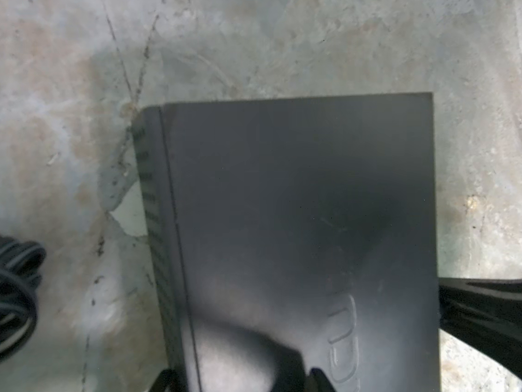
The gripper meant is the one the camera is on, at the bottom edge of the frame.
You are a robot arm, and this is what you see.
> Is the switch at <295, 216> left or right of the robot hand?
It's right for the switch at <295, 216>.
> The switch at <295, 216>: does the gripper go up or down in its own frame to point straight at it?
Move up.
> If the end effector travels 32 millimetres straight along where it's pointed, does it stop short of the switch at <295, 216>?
No
